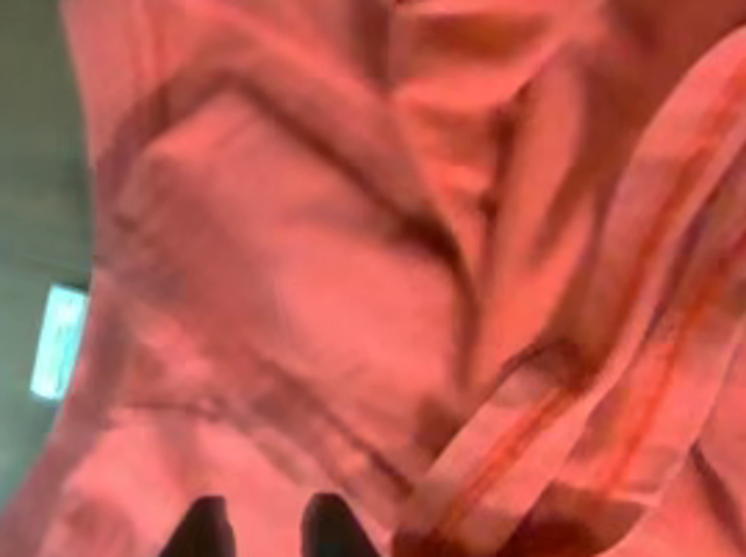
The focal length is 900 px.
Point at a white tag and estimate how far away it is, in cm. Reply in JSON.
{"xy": [67, 303], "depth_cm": 26.0}
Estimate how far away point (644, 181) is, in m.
0.208
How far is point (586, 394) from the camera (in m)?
0.214
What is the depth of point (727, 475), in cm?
22.4
